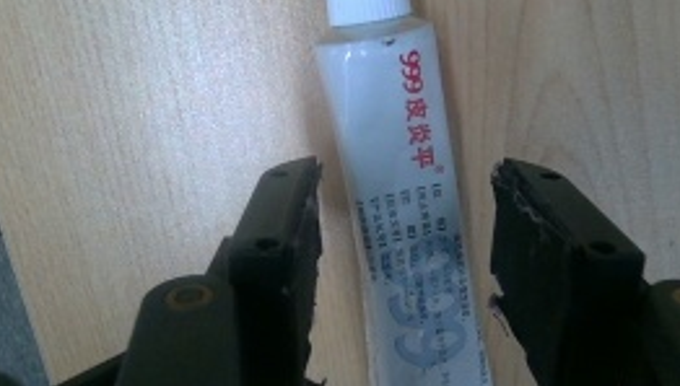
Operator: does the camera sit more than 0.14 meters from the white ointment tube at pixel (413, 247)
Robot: No
